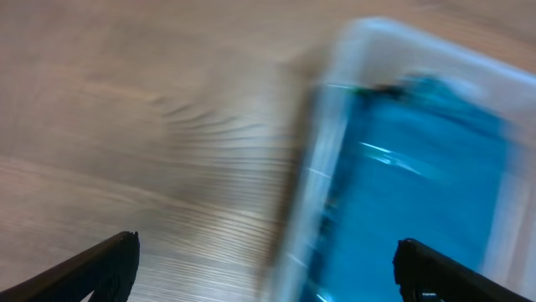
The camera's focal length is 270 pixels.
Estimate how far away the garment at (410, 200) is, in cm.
28.7
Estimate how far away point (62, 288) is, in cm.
6.1
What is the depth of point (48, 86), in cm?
32.4
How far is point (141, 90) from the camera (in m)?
0.342
